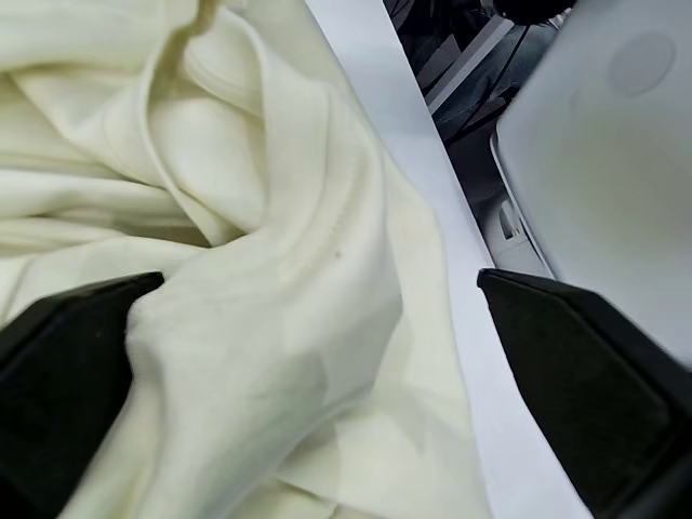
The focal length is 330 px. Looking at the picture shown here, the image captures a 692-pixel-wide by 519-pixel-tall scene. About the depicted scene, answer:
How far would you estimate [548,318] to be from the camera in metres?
0.069

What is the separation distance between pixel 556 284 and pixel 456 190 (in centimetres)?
16.1

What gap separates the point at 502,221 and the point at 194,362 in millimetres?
188

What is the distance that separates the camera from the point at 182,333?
0.072m

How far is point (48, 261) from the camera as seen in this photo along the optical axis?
0.295ft

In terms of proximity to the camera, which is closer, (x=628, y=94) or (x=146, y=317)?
(x=146, y=317)

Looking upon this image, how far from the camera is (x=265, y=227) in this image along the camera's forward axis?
8.7cm

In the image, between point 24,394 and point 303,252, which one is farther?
point 303,252

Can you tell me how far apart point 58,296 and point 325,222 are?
5.9cm

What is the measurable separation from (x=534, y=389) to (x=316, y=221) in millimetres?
65

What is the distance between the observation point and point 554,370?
0.223 feet

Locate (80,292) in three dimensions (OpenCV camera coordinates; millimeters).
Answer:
(-55, 4, 68)

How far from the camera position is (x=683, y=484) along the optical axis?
42 millimetres

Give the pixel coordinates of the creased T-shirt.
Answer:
[260,248]

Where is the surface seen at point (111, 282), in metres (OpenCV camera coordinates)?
(-0.052, 0.002, 0.074)

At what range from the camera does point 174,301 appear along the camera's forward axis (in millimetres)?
76

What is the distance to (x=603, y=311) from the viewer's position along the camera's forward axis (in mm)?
62

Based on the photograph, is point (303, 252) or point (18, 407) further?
point (303, 252)
